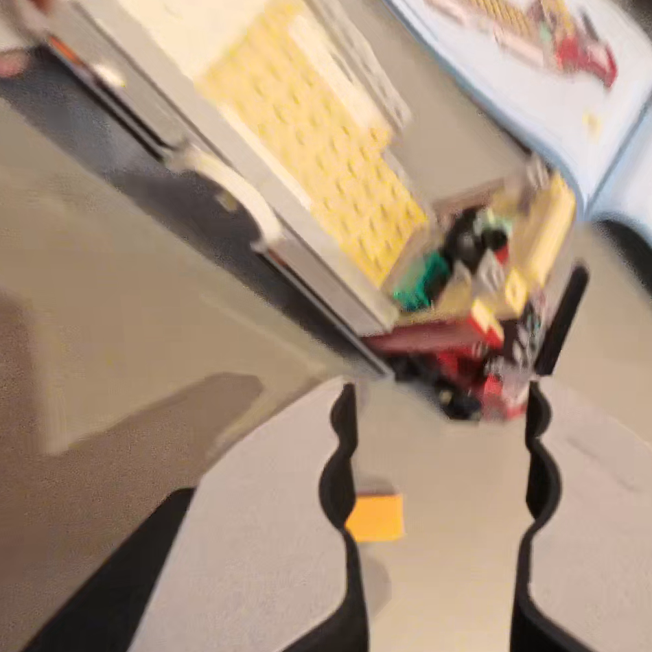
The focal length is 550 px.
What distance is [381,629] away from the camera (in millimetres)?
194

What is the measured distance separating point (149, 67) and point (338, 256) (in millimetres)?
61

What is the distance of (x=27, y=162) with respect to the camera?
0.207 m

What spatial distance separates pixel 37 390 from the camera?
0.187m

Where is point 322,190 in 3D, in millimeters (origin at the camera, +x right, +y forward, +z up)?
(2, 171, 37)

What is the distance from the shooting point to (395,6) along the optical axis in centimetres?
27.8

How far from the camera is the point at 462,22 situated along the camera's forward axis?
28.9 centimetres

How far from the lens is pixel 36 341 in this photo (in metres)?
0.191

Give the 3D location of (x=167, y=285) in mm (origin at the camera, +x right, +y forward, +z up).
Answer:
(-49, 209, 10)

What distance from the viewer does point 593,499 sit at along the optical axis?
79mm

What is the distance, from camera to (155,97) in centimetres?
15.1

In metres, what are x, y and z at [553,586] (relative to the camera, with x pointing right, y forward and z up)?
(0.031, 0.065, -0.035)

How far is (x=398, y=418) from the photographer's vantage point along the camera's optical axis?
8.76 inches
